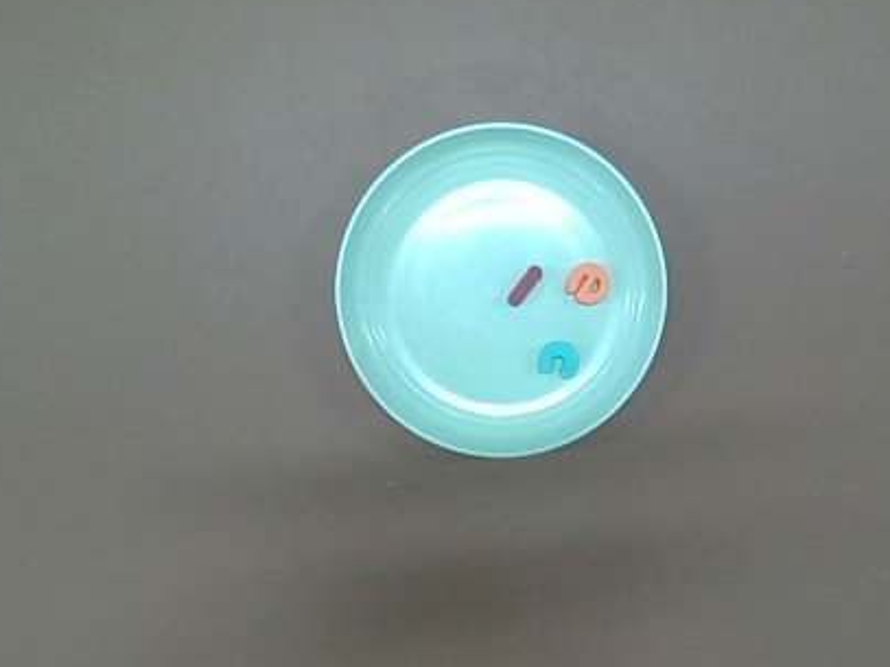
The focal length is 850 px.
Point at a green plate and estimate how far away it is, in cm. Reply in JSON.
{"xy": [394, 372], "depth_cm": 52.5}
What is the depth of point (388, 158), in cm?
51.3
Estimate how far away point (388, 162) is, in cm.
51.4
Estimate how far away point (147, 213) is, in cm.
51.6
